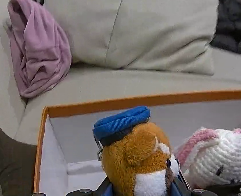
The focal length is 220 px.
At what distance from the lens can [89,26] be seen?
0.437 meters

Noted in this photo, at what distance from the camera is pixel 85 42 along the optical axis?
441 millimetres

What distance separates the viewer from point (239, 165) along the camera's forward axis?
0.150 m

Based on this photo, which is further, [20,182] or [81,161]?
[81,161]

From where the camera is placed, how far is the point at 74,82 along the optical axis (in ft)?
1.432

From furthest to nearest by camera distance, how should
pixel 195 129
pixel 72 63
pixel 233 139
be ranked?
pixel 72 63 > pixel 195 129 > pixel 233 139

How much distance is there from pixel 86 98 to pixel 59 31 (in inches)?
6.33

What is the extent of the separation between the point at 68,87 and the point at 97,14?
164 millimetres

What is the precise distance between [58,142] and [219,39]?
1.636ft

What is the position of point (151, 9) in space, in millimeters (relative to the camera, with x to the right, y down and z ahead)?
(61, -193, 437)

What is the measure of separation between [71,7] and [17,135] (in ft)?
0.947

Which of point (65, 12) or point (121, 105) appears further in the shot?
point (65, 12)

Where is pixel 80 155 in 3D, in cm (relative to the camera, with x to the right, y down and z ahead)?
(-5.6, 7.7, 28.4)

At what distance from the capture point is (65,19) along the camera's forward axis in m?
0.440

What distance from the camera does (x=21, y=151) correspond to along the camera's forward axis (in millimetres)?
271

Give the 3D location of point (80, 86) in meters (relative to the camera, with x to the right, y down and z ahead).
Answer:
(-0.078, -0.024, 0.425)

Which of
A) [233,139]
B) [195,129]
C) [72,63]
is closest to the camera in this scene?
[233,139]

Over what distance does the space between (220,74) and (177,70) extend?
105mm

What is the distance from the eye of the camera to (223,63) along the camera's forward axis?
48.4 cm

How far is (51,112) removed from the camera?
0.229 metres

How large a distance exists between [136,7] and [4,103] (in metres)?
0.329

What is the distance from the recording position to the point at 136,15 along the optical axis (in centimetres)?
43.4
